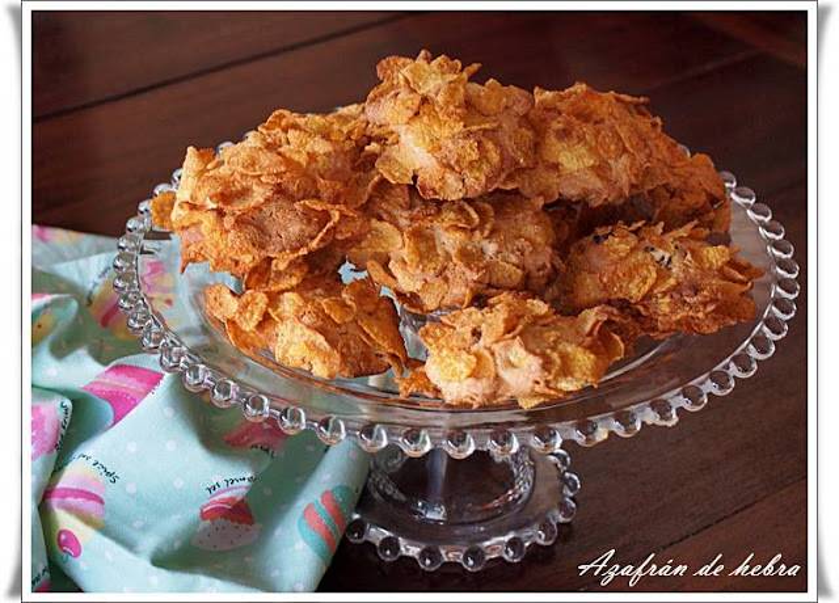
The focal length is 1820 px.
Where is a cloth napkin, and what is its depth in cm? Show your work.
Location: (160, 459)
Edge pixels: (32, 333), (310, 590)
Apparent size = √((310 - 32)² + (590 - 333)²) = 379 px
Actual size ≈ 12.8 cm
Depth = focal length · actual size / apparent size = 1820 · 12.8 / 379 = 61.5 cm
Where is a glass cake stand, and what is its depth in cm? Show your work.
Location: (429, 438)
Edge pixels: (146, 349), (749, 375)
Apparent size = √((749 - 146)² + (375 - 349)²) = 604 px
Actual size ≈ 19.2 cm
Depth = focal length · actual size / apparent size = 1820 · 19.2 / 604 = 57.9 cm
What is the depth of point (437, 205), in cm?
56.2
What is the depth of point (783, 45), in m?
0.915
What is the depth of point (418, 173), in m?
0.549
